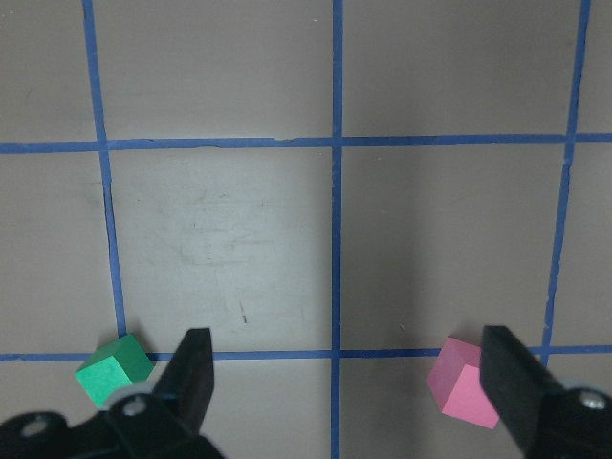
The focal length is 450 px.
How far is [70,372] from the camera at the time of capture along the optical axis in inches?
19.96

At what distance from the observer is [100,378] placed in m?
0.459

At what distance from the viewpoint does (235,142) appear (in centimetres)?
45.3

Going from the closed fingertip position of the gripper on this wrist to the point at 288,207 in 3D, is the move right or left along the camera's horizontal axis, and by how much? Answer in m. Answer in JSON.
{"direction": "left", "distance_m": 0.038}

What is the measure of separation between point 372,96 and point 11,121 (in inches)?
14.23

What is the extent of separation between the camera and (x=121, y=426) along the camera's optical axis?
9.3 cm

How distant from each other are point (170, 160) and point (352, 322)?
26.0cm

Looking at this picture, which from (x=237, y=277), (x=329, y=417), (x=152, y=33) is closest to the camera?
(x=152, y=33)

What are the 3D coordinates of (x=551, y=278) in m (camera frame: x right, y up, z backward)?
(0.260, -0.055, -0.488)

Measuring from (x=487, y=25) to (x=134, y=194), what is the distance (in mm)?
390

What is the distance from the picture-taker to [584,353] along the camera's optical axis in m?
0.508

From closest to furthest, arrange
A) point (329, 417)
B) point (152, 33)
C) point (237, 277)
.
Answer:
point (152, 33) → point (237, 277) → point (329, 417)

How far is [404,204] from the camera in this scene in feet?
1.536

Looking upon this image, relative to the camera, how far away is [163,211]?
1.535 ft

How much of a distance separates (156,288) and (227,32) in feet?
0.901

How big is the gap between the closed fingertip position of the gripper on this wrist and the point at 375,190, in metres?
0.320

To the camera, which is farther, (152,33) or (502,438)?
(502,438)

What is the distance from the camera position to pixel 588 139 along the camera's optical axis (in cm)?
45.5

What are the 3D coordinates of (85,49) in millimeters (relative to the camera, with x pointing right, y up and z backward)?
(-221, 173, -432)

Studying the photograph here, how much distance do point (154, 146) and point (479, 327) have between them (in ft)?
1.312

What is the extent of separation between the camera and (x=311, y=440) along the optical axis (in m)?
0.529

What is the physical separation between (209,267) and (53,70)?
24.8 centimetres

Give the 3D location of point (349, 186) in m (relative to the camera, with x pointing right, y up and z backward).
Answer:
(0.037, 0.043, -0.464)

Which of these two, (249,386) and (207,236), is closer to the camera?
(207,236)

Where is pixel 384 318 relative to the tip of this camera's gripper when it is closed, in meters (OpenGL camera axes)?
(0.068, -0.062, -0.337)

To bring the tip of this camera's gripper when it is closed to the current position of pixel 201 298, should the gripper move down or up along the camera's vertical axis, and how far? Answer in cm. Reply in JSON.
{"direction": "down", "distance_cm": 3.9}

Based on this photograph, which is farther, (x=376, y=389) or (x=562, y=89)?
(x=376, y=389)
